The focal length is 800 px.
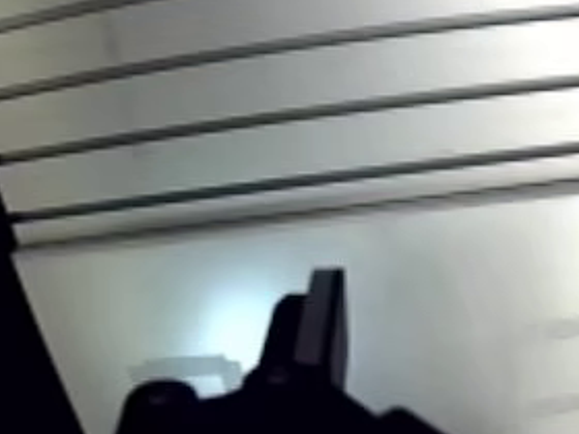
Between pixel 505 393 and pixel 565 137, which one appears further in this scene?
pixel 505 393

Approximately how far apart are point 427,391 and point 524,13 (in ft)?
1.009

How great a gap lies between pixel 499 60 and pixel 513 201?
102 mm

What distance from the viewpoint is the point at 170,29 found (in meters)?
0.526

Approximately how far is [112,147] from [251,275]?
140mm

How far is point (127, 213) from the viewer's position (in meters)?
0.595

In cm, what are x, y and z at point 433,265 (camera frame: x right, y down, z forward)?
(10.5, 3.6, 57.5)

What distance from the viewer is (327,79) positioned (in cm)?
53.1

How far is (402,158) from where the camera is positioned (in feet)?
1.805

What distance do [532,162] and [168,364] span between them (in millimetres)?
326

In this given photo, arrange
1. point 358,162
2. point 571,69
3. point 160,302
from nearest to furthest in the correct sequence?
point 571,69
point 358,162
point 160,302

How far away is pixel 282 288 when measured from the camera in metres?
0.595

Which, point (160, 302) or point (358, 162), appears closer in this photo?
point (358, 162)

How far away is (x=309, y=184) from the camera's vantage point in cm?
57.0

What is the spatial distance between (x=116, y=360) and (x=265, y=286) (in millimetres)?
157

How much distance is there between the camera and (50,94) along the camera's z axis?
0.556m

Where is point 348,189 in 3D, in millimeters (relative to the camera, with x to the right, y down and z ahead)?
(42, -20, 567)

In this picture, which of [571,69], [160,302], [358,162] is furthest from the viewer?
[160,302]

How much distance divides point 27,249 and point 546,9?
0.430 meters

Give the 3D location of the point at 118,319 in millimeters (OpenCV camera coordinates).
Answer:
(-138, 82, 625)

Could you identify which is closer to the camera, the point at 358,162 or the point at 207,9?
the point at 207,9

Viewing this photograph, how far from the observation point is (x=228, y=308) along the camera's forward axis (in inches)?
24.00

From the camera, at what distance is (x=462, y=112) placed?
531 millimetres
